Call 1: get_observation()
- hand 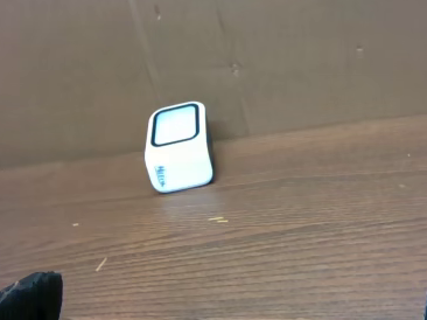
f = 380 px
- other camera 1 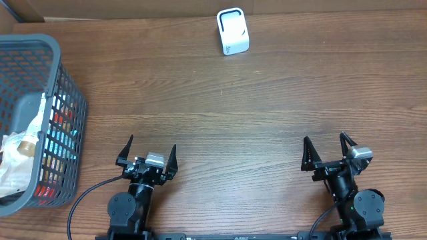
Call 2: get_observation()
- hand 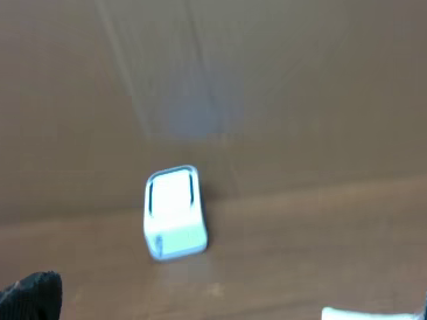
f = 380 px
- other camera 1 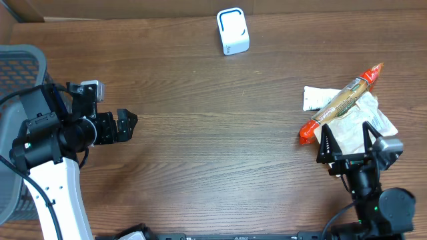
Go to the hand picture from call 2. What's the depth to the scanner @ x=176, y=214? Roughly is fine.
The scene depth at the scanner @ x=176, y=214 is 571 mm.
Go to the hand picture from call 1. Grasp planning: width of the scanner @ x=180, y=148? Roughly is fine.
The scanner @ x=180, y=148 is roughly 93 mm across.
